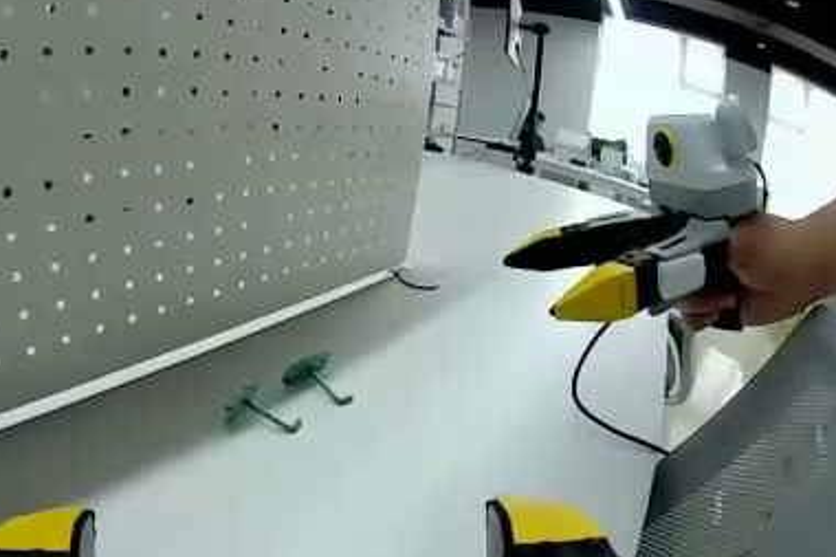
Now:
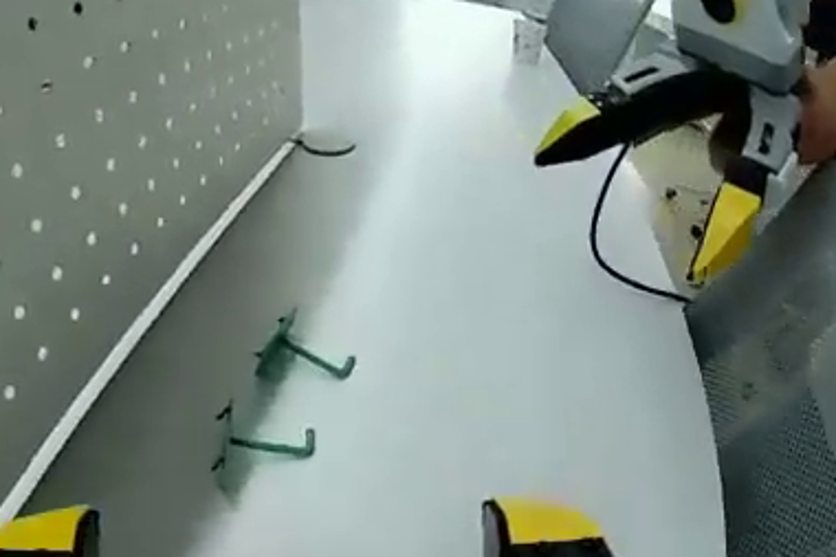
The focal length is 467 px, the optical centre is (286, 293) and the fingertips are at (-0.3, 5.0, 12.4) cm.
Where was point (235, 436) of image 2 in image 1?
[250, 401]
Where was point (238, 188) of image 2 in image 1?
[322, 288]
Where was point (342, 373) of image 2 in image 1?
[340, 402]
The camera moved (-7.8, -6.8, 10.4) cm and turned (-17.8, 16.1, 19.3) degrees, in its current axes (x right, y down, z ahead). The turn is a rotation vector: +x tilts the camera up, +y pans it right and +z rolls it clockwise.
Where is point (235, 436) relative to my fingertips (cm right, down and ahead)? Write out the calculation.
Same point in image 1: (250, 401)
Lens distortion: small
With the camera's turn undone = (250, 401) rotated by (17.8, -16.1, -19.3) degrees = (131, 286)
Shift in y = 286 - 436 = -150 px
Pixels from centre = 286 - 293 = -7 px
Depth = (focal length * move down - pixels from centre * move ahead) / shift = (467 * (-6.8) - (-7) * 10.4) / (-150) = (-3175.6 - (-72.8)) / (-150) = -3102.8 / (-150) = 20.7 cm
Right of the camera ≈ -2.4 cm
Down from the camera ≈ 6.6 cm
Offset = (right, down, depth) - fingertips = (-2.4, 6.6, 20.7) - (-0.3, 5.0, 12.4) = (-2.1, 1.6, 8.3) cm
If I closed now, would that point be between the fingertips? no
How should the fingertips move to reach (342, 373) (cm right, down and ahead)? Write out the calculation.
Same point in image 1: (340, 402)
Lens distortion: small
With the camera's turn undone = (340, 402) rotated by (17.8, -16.1, -19.3) degrees = (218, 255)
Shift in x = 218 - 342 = -124 px
Pixels from centre = 218 - 286 = -68 px
Depth = (focal length * move right - pixels from centre * move ahead) / shift = (467 * (-7.8) - (-68) * 10.4) / (-124) = (-3642.6 - (-707.2)) / (-124) = -2935.4 / (-124) = 23.7 cm
Right of the camera = (x - centre x) * depth / focal length = (342 - 286) * 23.7 / 467 = 2.8 cm
Down from the camera = (y - centre y) * depth / focal length = (373 - 293) * 23.7 / 467 = 4.1 cm
Offset = (right, down, depth) - fingertips = (2.8, 4.1, 23.7) - (-0.3, 5.0, 12.4) = (3.1, -0.9, 11.3) cm
If I closed now, would that point be between the fingertips? no
